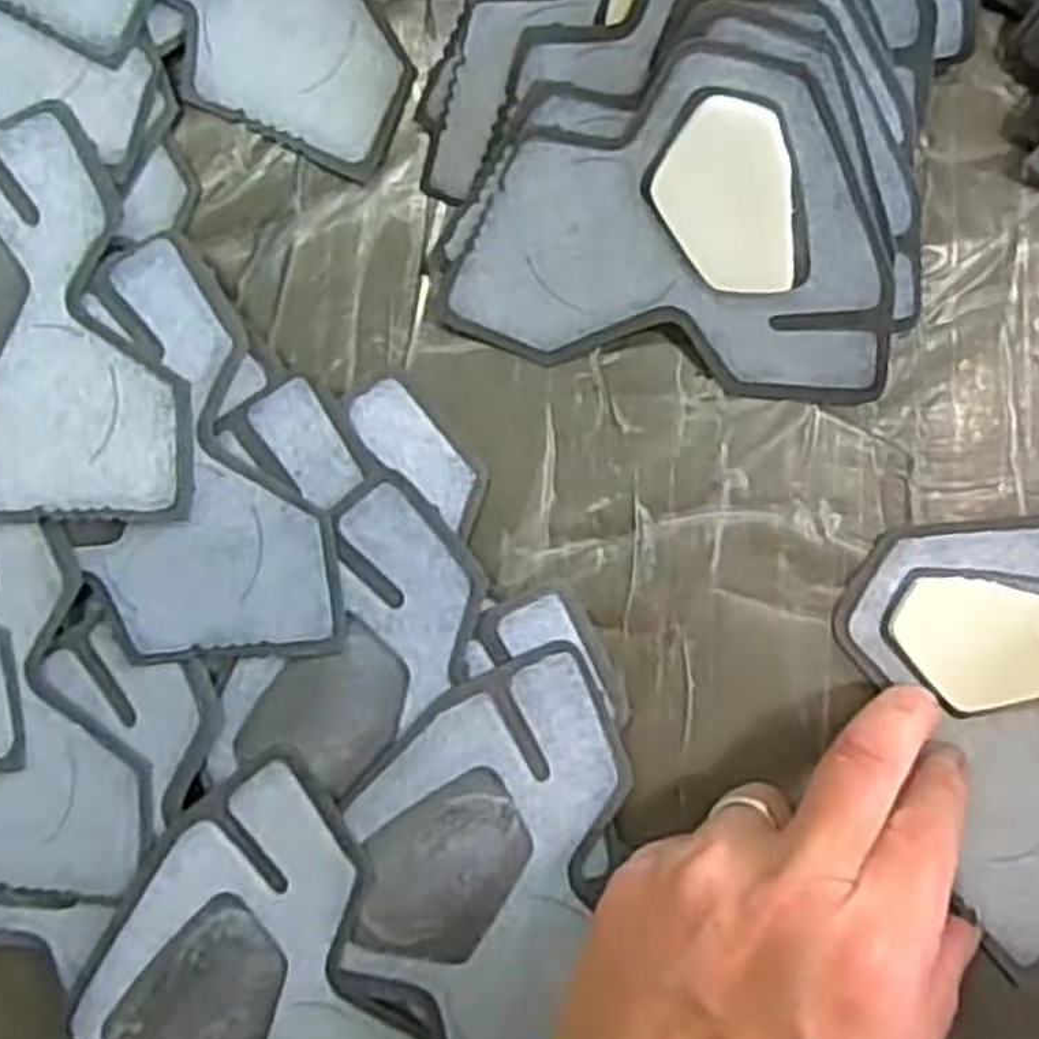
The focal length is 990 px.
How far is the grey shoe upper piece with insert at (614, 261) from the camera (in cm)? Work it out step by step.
Opposite edges: (437, 293), (891, 293)
Real size ≈ 12.6 cm
Size in the image = 891 - 437 = 454 px
Distance = focal length × real size / size in the image = 990 × 12.6 / 454 = 27.5 cm
